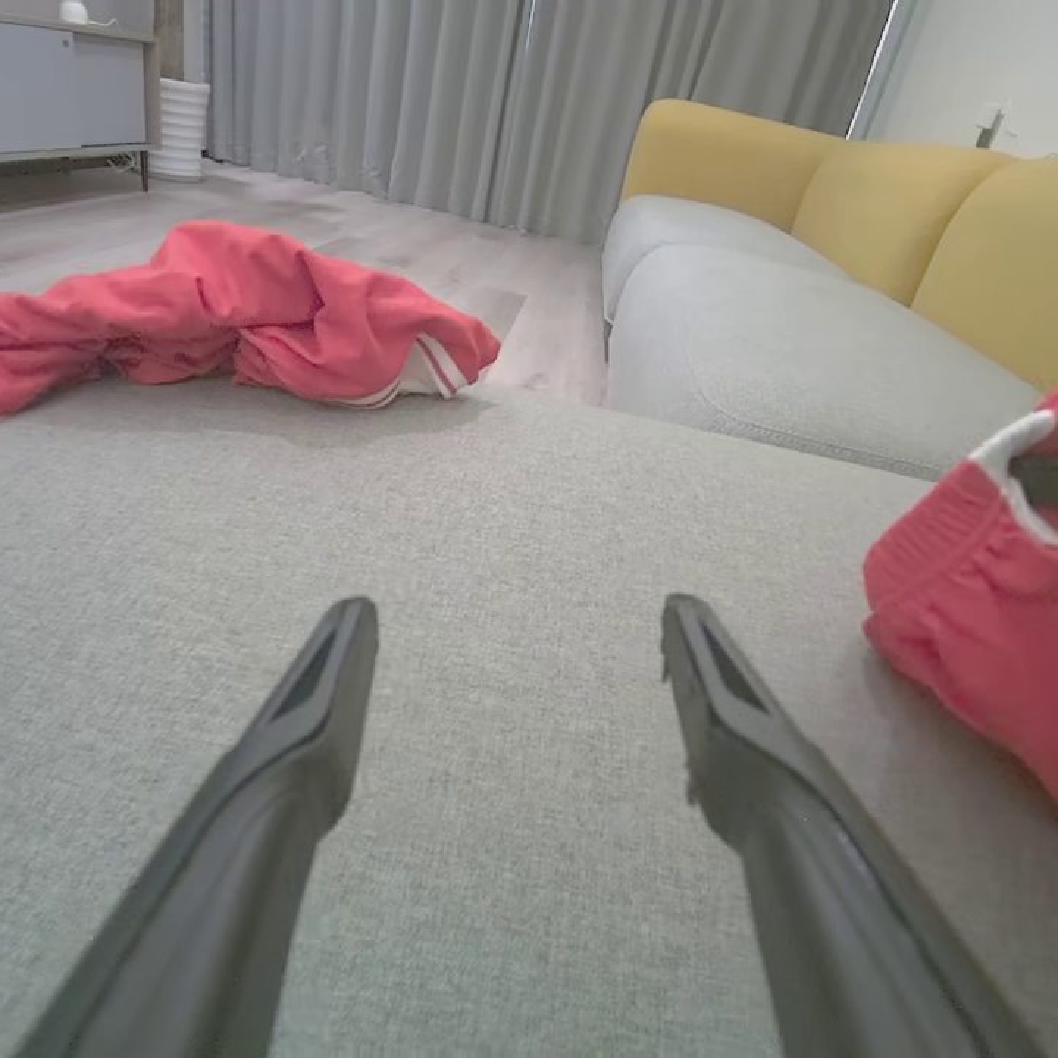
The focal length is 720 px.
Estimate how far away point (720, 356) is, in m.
0.789
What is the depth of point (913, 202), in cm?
164.6
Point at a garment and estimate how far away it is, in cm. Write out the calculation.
Location: (322, 328)
Edge pixels: (208, 222), (212, 373)
Apparent size = sqrt((212 - 208)^2 + (373 - 222)^2) = 151 px
True size: about 7.8 cm
Distance = focal length * true size / apparent size = 720 * 7.8 / 151 = 37.2 cm
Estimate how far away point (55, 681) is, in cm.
20.9
